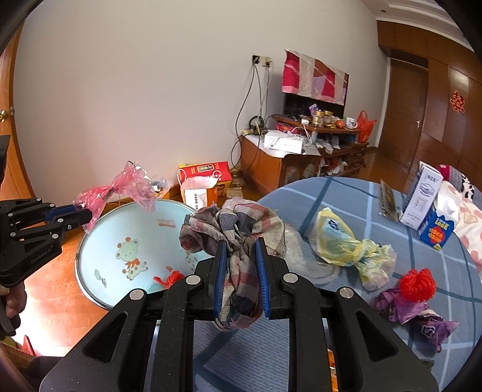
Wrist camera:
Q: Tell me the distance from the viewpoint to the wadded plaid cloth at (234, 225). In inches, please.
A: 5.1 inches
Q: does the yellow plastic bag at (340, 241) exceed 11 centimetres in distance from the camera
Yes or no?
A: Yes
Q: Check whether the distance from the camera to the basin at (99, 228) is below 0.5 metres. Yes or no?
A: Yes
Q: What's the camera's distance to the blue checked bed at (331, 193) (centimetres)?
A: 33.9 centimetres
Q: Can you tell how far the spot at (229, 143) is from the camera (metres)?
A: 1.440 metres
